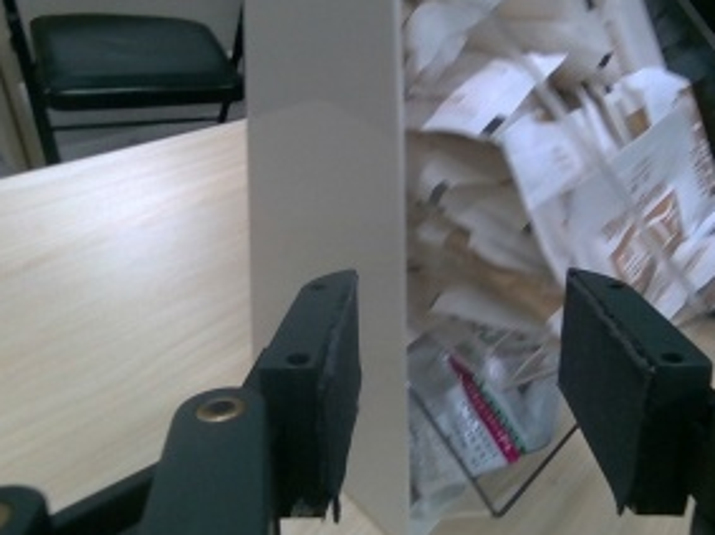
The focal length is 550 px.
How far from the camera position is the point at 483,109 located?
16.1 centimetres

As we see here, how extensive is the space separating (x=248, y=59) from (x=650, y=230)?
0.489 ft

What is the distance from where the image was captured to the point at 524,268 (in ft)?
0.55

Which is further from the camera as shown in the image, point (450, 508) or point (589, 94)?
point (450, 508)

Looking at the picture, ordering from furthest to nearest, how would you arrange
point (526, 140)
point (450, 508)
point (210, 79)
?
point (210, 79)
point (450, 508)
point (526, 140)

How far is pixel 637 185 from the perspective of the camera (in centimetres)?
16.9

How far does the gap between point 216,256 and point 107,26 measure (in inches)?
46.03

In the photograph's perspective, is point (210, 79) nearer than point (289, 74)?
No

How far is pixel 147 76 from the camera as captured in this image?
1.19m

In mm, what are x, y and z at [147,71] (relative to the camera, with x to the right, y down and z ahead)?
(-434, -408, 1195)

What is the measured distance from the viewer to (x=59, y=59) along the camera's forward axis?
1.18 m

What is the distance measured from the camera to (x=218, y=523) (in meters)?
0.05

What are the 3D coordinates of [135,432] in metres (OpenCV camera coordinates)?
(-0.118, 0.089, 0.303)

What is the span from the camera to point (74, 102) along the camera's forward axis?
114.5cm

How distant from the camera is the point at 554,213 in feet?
0.50

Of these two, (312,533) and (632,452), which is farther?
(312,533)

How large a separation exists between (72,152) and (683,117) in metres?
1.79

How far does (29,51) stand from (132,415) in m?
1.10

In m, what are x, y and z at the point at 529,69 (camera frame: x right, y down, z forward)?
(0.055, -0.064, 0.172)

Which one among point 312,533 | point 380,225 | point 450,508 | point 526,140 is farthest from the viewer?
point 312,533

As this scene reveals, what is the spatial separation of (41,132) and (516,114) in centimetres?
128.1

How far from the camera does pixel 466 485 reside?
246 millimetres

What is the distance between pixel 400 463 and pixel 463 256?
0.10 meters
